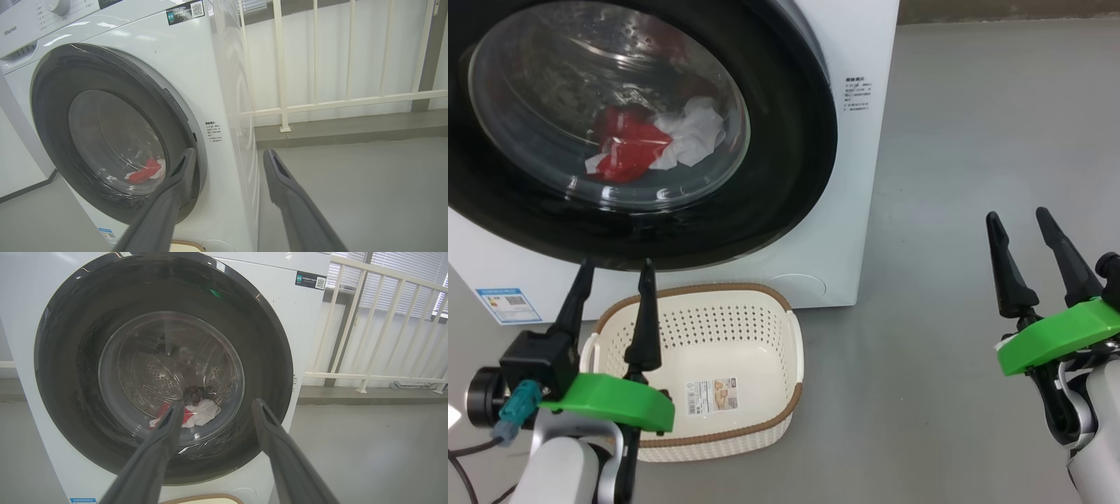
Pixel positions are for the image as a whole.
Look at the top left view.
the spot at pixel (170, 60) depth from viewpoint: 0.316 metres
the white railing seen at (316, 106) range from camera: 1.179 metres
depth reading for the spot at pixel (224, 204): 0.443 metres
the spot at pixel (336, 35) depth from viewpoint: 1.026 metres
